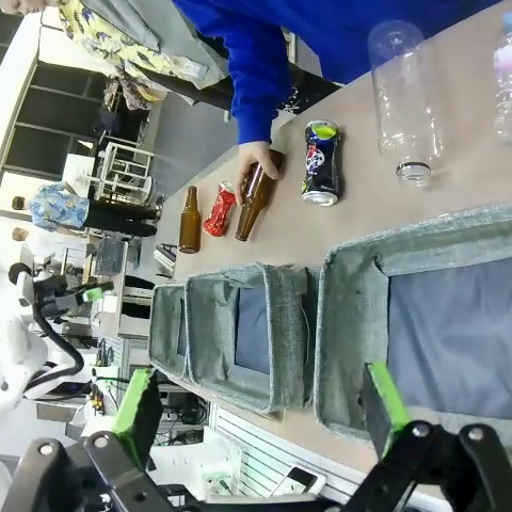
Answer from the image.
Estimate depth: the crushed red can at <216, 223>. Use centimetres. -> 88.1cm
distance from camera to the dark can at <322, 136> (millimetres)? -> 569mm
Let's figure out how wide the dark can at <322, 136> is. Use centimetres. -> 4.8cm
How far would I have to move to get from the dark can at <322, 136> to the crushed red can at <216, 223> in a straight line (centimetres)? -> 38.3cm
